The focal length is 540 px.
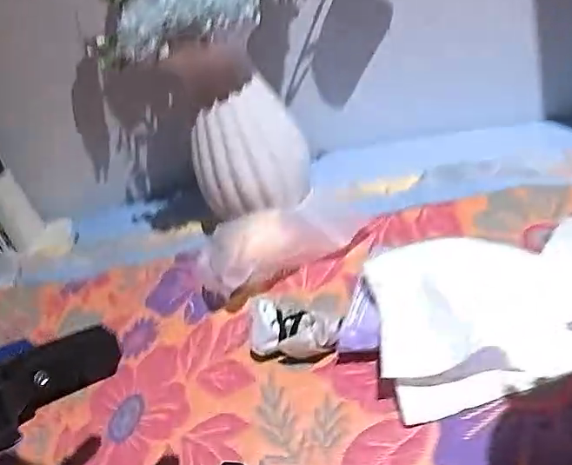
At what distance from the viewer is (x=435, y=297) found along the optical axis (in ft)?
0.820

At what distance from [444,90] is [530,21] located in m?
0.102

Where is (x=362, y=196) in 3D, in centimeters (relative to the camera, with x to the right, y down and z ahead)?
(6.0, -2.9, 42.7)

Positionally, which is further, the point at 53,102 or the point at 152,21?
the point at 53,102

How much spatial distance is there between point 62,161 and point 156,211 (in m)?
0.163

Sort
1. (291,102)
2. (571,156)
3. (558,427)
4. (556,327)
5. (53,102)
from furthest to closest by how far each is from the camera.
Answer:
(53,102), (291,102), (571,156), (556,327), (558,427)

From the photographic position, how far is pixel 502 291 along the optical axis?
26.2 centimetres

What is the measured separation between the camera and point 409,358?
0.777 feet

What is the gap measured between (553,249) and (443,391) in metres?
0.116

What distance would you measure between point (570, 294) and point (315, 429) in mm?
150

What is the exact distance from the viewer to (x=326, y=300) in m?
0.335

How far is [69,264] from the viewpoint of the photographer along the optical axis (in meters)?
0.535

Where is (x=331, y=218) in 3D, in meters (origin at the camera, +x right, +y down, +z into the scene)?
(0.033, -0.010, 0.388)

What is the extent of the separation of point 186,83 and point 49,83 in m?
0.278

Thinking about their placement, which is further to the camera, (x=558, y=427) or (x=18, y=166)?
(x=18, y=166)

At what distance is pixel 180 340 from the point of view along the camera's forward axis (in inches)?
14.20

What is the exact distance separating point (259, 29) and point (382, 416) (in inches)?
14.57

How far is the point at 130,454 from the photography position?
0.293 m

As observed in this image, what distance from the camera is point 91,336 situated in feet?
0.574

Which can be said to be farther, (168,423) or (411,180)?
(411,180)

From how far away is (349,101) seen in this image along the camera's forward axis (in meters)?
0.497

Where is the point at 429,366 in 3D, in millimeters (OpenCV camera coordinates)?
(65, 61, 233)

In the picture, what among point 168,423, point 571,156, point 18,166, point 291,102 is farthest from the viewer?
point 18,166
